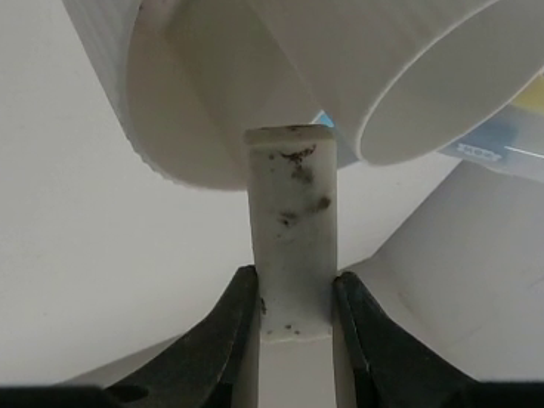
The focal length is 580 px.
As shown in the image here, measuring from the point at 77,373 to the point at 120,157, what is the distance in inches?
15.43

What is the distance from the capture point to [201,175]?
168 mm

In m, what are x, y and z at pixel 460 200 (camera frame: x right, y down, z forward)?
(0.242, -0.005, 0.733)

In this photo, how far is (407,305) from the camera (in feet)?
2.80

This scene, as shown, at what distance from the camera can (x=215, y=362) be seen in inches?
3.27

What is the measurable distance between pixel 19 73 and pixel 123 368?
498 millimetres

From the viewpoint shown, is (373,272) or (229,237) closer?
(229,237)

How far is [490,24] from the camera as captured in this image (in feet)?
0.48

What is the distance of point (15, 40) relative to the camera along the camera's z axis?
212mm

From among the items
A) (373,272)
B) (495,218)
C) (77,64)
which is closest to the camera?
(77,64)

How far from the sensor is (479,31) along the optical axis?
149 mm

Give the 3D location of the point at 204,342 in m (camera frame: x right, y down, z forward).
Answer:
(-0.010, 0.022, 0.092)

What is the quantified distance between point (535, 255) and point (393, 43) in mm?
625

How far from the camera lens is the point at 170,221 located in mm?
409

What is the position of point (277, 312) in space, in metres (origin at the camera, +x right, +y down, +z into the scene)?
(0.001, 0.020, 0.106)

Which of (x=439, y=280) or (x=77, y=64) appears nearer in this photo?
(x=77, y=64)

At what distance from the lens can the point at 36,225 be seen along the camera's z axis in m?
0.33

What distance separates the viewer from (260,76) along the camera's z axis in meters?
0.17

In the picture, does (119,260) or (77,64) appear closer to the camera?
(77,64)

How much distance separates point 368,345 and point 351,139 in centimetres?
5.5

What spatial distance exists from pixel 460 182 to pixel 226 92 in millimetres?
606

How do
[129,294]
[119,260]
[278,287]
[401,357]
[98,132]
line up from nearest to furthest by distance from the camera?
[401,357], [278,287], [98,132], [119,260], [129,294]
